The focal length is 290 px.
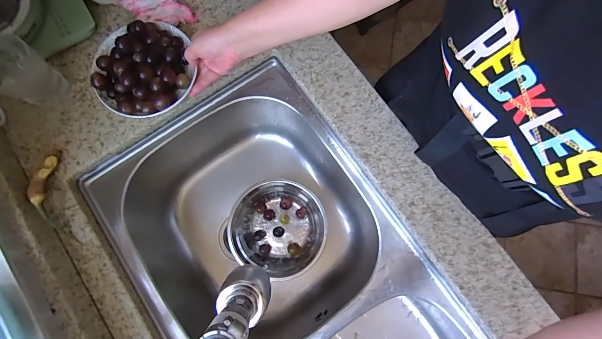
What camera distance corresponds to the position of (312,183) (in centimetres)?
74.4

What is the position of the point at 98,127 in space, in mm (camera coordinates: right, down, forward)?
(-352, -74, 498)

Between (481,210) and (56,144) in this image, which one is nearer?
(481,210)

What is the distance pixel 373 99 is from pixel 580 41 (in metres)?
0.346

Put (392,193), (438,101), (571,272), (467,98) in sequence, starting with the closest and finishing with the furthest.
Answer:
1. (467,98)
2. (438,101)
3. (392,193)
4. (571,272)

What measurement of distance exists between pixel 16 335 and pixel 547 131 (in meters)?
0.582

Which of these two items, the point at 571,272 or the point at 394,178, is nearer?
the point at 394,178

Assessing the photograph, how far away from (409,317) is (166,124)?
62.3 cm

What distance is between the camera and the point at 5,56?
17.76 inches

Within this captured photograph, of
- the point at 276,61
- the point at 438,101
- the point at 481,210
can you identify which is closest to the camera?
the point at 438,101

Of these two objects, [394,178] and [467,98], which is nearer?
[467,98]

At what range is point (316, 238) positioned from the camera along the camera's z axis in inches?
26.28

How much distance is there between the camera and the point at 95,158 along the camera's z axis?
49.4cm

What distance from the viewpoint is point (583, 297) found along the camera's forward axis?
1.270 meters

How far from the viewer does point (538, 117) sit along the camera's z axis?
20.8 centimetres

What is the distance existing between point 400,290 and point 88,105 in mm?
628

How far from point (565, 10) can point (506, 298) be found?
1.443 feet

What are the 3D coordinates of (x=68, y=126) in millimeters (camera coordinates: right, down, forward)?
(-407, -75, 501)

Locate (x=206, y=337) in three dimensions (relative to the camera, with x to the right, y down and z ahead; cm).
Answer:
(-6.5, 11.5, 19.8)

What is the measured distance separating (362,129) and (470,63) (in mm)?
272

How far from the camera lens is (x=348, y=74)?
52.2 cm

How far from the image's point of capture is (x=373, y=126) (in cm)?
50.3

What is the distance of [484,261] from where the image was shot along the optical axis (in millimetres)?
461
